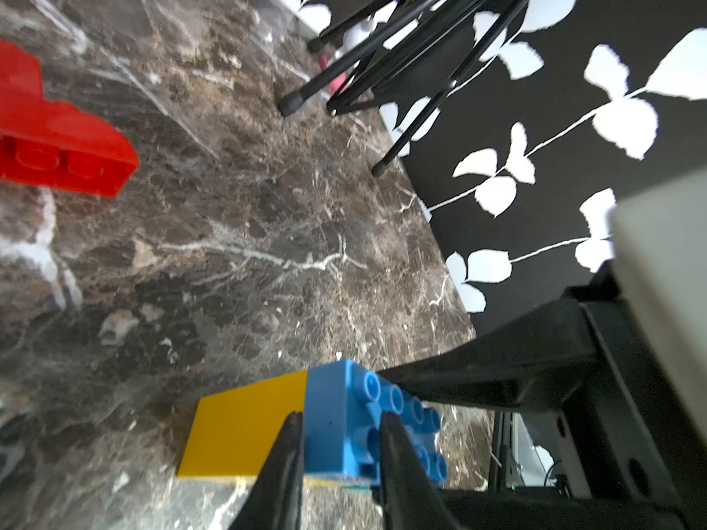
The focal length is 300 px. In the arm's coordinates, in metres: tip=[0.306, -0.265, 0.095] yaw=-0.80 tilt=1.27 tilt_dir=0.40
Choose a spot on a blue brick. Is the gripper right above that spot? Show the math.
Blue brick: pixel (349, 394)
Going straight down, the gripper lands at: (257, 436)
Error right in the picture ≈ -0.006 m (as if seen from straight overhead; perspective puts the point's pixel right of the landing spot)
Error up in the picture ≈ 0.006 m
Picture right, in the arm's axes = (cos(yaw), sin(yaw)) = (cos(-0.80), sin(-0.80)) = (0.697, -0.717)
Picture up, in the arm's axes = (-sin(yaw), cos(yaw)) = (0.717, 0.697)
Move = error right * picture right + error up * picture up = -0.006 * (0.697, -0.717) + 0.006 * (0.717, 0.697) = (0.000, 0.008) m
New position = tip + move = (0.306, -0.265) + (0.000, 0.008) = (0.306, -0.257) m
Distance to move = sqrt(0.000^2 + 0.008^2) = 0.008 m
Lined up (within 0.02 m)? 0.008 < 0.02, so yes
